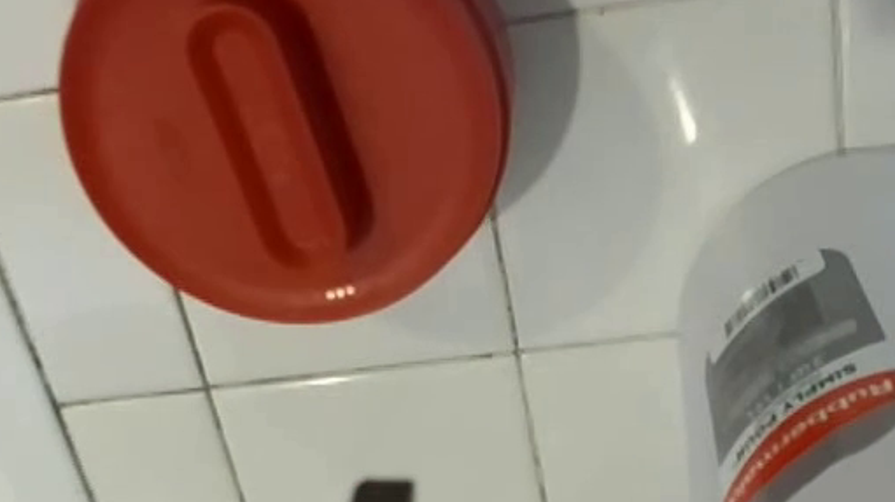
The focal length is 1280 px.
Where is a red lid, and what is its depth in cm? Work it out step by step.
Location: (274, 114)
Opposite edges: (58, 92), (510, 92)
Apparent size = 510 - 58 = 452 px
Actual size ≈ 11.8 cm
Depth = focal length * actual size / apparent size = 1280 * 11.8 / 452 = 33.4 cm
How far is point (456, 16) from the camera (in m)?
0.324
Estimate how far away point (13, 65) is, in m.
0.398
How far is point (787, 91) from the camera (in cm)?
38.8
